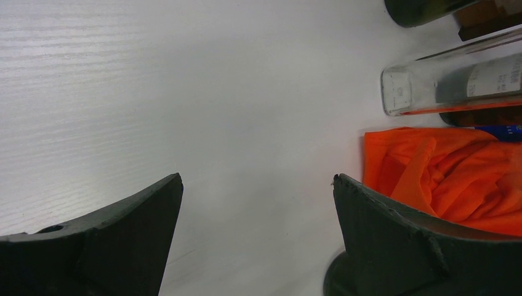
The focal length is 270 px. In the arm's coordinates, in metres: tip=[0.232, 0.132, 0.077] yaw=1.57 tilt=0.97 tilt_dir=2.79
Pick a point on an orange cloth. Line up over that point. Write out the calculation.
Orange cloth: at (446, 171)
Going straight down, the gripper lands at: (218, 169)
Error right in the picture: about 0.258 m
Error up in the picture: about -0.010 m
Picture right, in the arm's axes = (cos(yaw), sin(yaw)) = (cos(1.57), sin(1.57)) = (0.001, 1.000)
Picture up, in the arm's axes = (-sin(yaw), cos(yaw)) = (-1.000, 0.001)
Move = error right * picture right + error up * picture up = 0.258 * (0.001, 1.000) + (-0.010) * (-1.000, 0.001) = (0.010, 0.258) m
New position = tip + move = (0.232, 0.132) + (0.010, 0.258) = (0.242, 0.390) m
Distance to move = sqrt(0.010^2 + 0.258^2) = 0.258 m
Lined up before the move (within 0.02 m)? 0.258 >= 0.02, so no
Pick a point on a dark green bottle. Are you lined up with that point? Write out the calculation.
Dark green bottle: at (412, 12)
Going straight down, the gripper lands at: (218, 169)
Error right in the picture: about 0.199 m
Error up in the picture: about 0.157 m
Picture right, in the arm's axes = (cos(yaw), sin(yaw)) = (cos(1.57), sin(1.57)) = (0.001, 1.000)
Picture up, in the arm's axes = (-sin(yaw), cos(yaw)) = (-1.000, 0.001)
Move = error right * picture right + error up * picture up = 0.199 * (0.001, 1.000) + 0.157 * (-1.000, 0.001) = (-0.157, 0.199) m
New position = tip + move = (0.232, 0.132) + (-0.157, 0.199) = (0.075, 0.331) m
Distance to move = sqrt((-0.157)^2 + 0.199^2) = 0.253 m
Lined up (within 0.02 m)? 0.253 >= 0.02, so no
